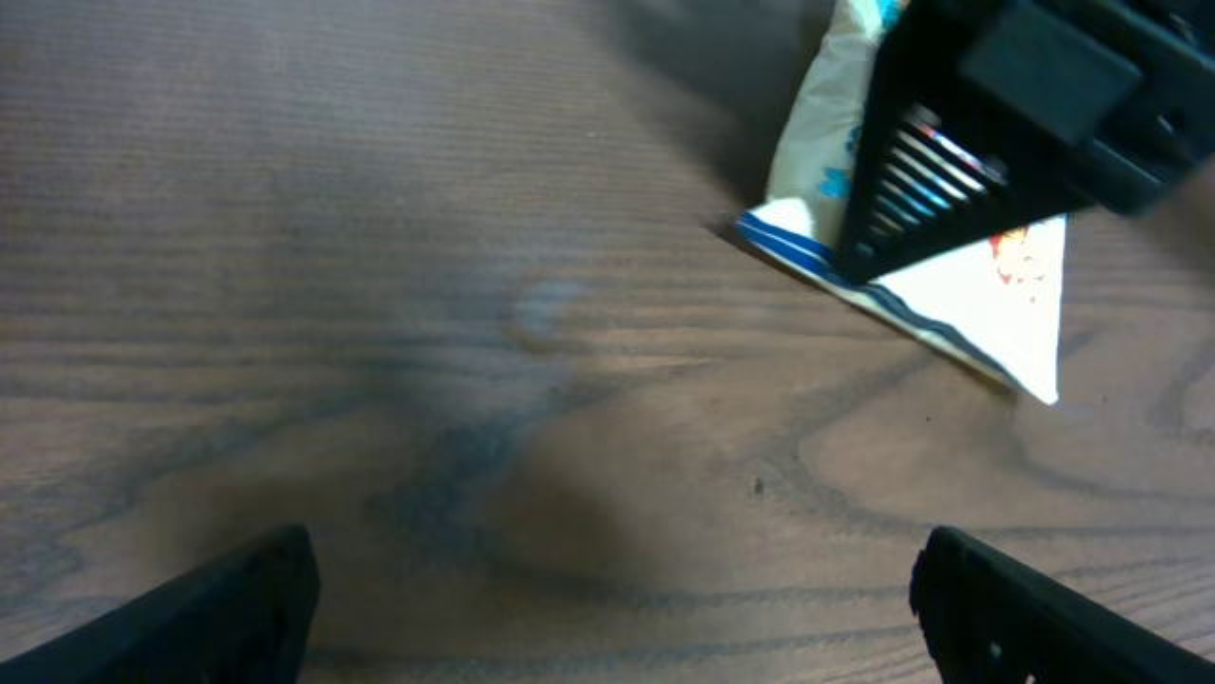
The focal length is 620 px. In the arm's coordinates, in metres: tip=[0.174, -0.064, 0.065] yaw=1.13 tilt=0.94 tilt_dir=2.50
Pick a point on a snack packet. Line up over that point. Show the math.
Snack packet: at (969, 285)
Going straight down, the gripper lands at: (526, 595)
Offset right in the image: about 0.153 m
Offset up in the image: about 0.110 m
Image right, in the arm's axes = (cos(yaw), sin(yaw)) = (cos(1.13), sin(1.13)) = (0.427, 0.904)
Image up, in the arm's axes = (-sin(yaw), cos(yaw)) = (-0.904, 0.427)
Move = offset right * image right + offset up * image up = 0.153 * (0.427, 0.904) + 0.110 * (-0.904, 0.427) = (-0.034, 0.185) m
Goal = tip + move = (0.174, -0.064) + (-0.034, 0.185) = (0.140, 0.121) m
Length of the move = sqrt((-0.034)^2 + 0.185^2) = 0.188 m
Lined up before moving (within 0.02 m)? 0.188 >= 0.02, so no
